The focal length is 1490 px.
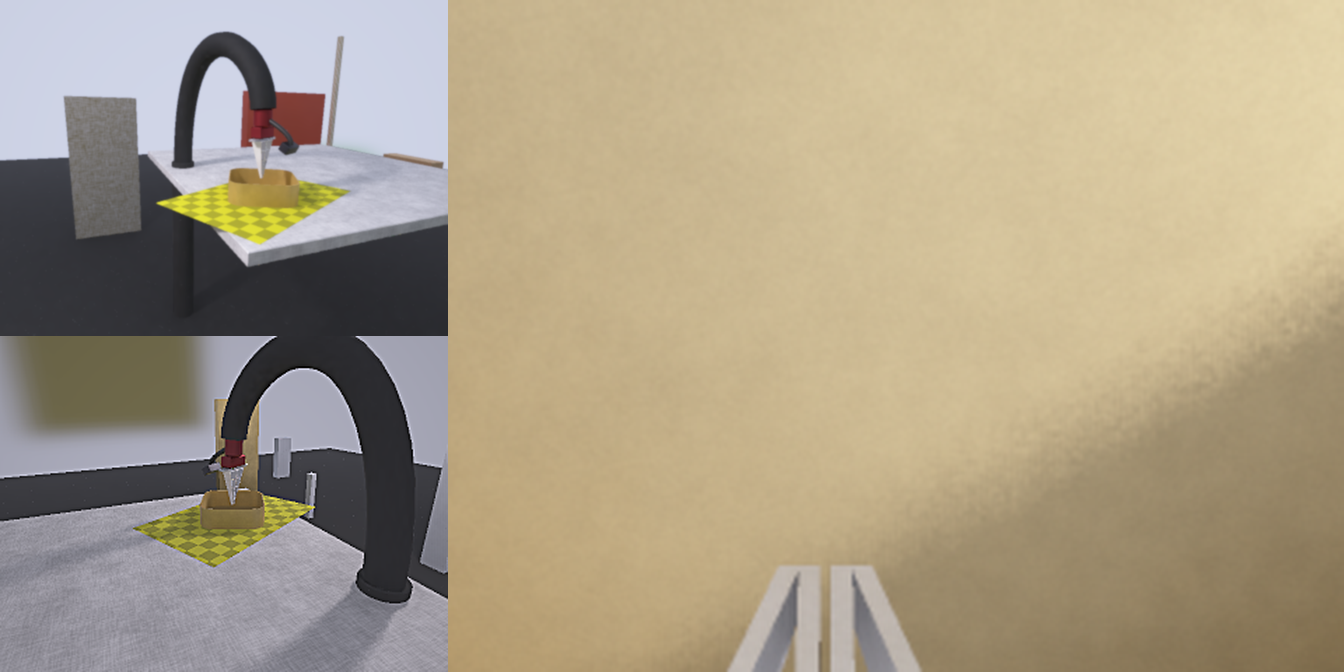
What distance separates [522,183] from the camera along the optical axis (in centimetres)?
14.0

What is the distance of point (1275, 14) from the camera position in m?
0.134

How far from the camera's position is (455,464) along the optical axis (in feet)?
0.515

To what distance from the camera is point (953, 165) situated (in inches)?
5.54

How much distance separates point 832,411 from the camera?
0.155 m

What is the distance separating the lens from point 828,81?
136mm
